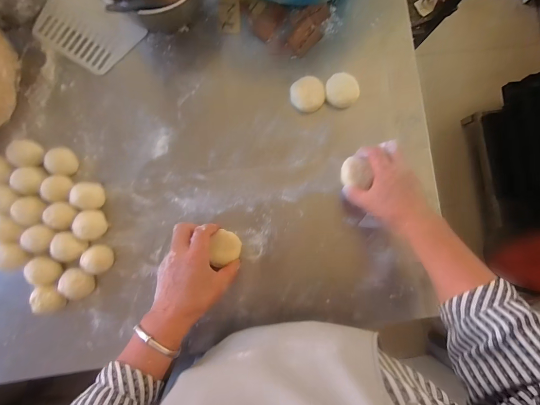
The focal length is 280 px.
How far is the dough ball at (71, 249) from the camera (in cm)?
42.1
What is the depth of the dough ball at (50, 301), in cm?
41.5
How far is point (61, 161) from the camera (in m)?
0.424
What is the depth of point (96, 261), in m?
0.415
